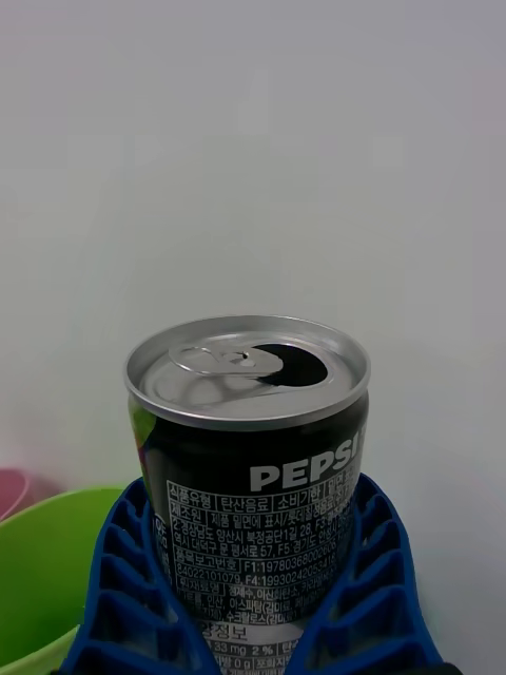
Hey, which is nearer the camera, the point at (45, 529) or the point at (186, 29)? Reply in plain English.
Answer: The point at (186, 29).
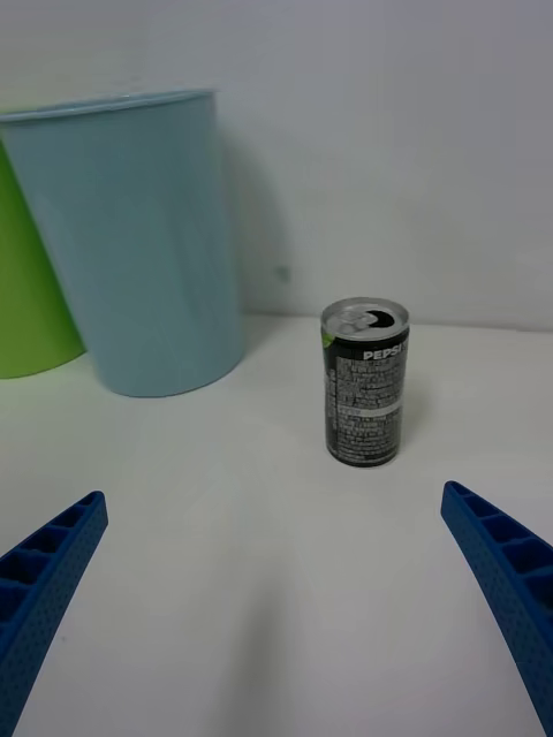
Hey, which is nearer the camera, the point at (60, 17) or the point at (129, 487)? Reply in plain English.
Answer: The point at (129, 487).
